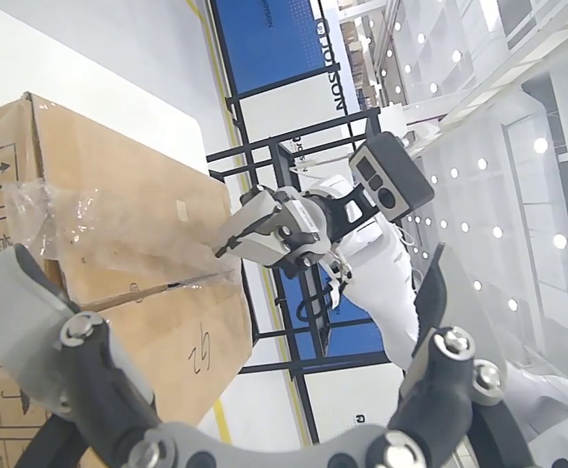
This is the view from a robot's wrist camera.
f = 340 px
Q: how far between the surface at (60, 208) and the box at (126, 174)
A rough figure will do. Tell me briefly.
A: Around 70 mm, point to point.
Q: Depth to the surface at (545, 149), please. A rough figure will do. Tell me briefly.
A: 4654 mm, roughly.
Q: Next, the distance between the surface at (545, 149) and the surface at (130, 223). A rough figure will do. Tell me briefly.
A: Approximately 5952 mm.
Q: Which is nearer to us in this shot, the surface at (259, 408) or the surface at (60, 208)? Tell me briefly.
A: The surface at (60, 208), by the look of it.
